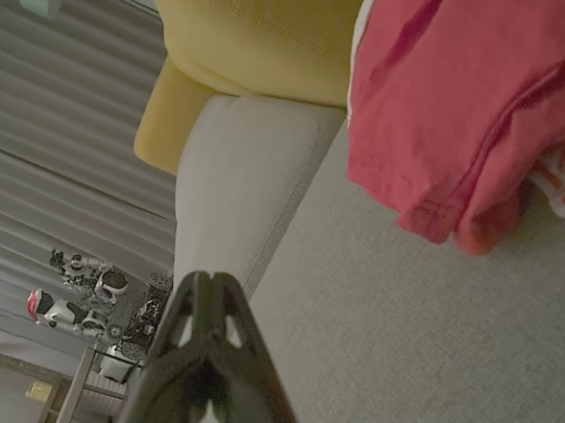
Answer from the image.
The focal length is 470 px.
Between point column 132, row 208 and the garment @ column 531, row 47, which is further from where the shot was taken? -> point column 132, row 208
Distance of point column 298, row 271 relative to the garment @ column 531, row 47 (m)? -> about 0.252 meters
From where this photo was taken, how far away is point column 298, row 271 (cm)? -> about 39.0 centimeters
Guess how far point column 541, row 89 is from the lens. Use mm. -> about 168 millimeters
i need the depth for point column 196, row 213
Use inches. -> about 44.6 inches
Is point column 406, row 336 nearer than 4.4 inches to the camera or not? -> no
